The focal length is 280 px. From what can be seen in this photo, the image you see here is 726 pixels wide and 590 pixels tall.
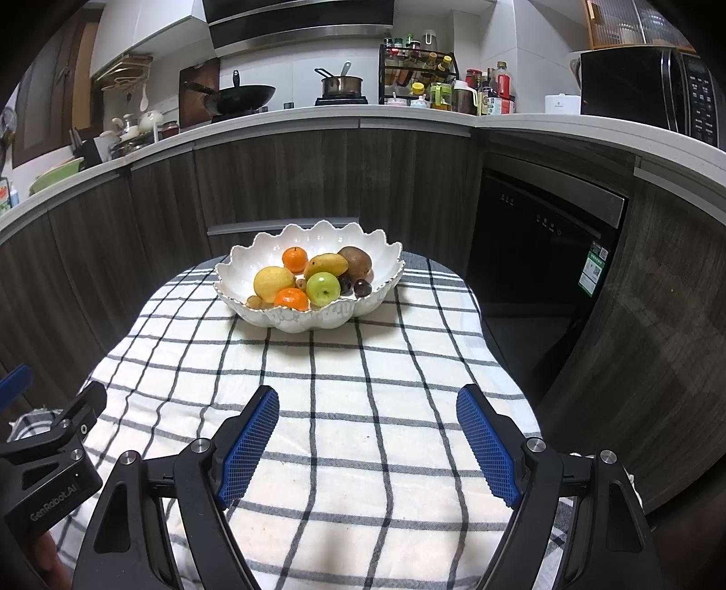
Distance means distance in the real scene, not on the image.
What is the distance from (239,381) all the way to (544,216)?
604 mm

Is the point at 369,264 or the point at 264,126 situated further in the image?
the point at 264,126

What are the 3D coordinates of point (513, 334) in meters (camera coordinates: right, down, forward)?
(0.374, 0.056, 0.646)

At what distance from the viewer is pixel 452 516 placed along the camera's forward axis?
6.66 inches

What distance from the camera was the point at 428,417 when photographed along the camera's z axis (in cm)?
25.2

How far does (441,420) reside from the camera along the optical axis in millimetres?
249

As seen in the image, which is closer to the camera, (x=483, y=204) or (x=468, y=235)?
(x=483, y=204)

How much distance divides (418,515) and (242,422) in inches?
6.72

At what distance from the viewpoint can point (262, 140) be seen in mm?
722

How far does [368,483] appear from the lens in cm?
19.8

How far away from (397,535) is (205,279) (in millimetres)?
512

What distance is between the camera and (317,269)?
0.39 metres

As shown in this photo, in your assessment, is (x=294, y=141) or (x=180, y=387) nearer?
(x=180, y=387)

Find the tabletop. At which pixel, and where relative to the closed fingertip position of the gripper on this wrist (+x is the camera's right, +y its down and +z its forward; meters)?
(363,372), offset (-0.005, 0.029, 0.174)

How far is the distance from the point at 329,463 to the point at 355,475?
1.00 inches

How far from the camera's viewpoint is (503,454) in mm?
68

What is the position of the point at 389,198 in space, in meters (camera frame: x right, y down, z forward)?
(0.073, -0.372, 0.852)

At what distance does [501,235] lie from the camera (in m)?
0.68
